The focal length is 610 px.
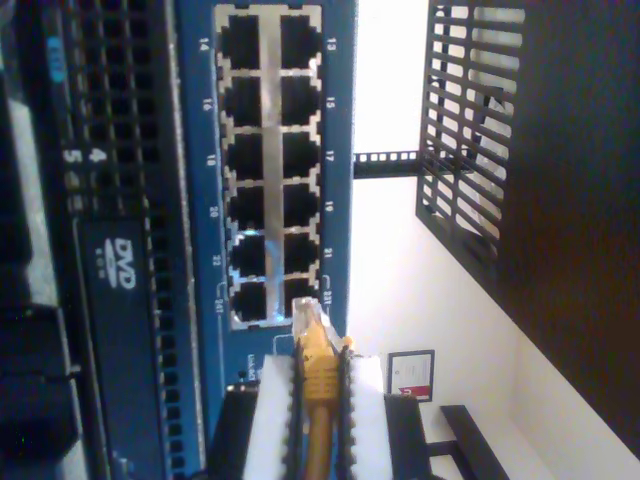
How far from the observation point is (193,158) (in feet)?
0.516

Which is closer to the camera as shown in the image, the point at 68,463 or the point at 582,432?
the point at 68,463

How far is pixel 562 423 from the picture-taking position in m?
3.413

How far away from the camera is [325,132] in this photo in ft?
0.533

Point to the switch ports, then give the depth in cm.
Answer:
(267,171), 16.3 cm

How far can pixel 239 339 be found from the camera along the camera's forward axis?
0.592 ft

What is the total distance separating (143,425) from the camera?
173 millimetres

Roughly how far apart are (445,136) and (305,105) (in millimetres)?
408

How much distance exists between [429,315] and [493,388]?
855 mm

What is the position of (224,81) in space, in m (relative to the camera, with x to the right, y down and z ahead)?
(-0.026, -0.039, 0.153)

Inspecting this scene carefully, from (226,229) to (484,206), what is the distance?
331 millimetres

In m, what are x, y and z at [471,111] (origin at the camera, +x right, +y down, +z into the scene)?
(0.115, -0.101, 0.487)

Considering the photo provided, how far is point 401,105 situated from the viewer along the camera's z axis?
5.011 ft

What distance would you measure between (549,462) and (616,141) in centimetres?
374.3

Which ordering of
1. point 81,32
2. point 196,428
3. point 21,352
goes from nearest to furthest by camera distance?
point 81,32
point 21,352
point 196,428

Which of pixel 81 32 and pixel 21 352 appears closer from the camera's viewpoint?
pixel 81 32

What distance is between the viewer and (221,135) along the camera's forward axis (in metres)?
0.157

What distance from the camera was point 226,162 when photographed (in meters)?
0.161
